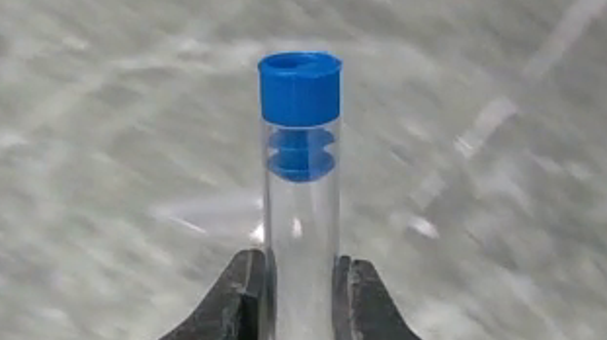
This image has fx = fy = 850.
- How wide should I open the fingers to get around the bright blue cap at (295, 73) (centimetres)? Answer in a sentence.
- From the image, the width of the bright blue cap at (295, 73) is estimated at 1.2 cm.
